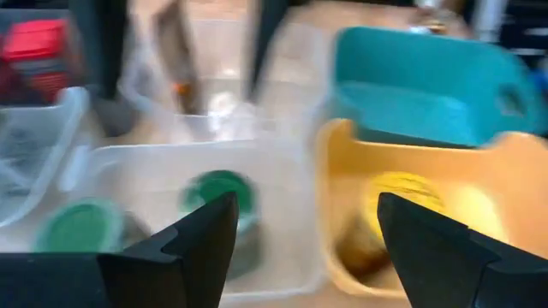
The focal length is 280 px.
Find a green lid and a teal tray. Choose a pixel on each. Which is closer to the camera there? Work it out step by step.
Green lid: at (82, 229), depth ≈ 14.7 cm
Teal tray: at (434, 91), depth ≈ 38.0 cm
Compare the depths: 14.7 < 38.0
Answer: green lid
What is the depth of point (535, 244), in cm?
24.2
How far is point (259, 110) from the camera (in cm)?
35.8
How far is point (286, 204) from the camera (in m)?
0.28
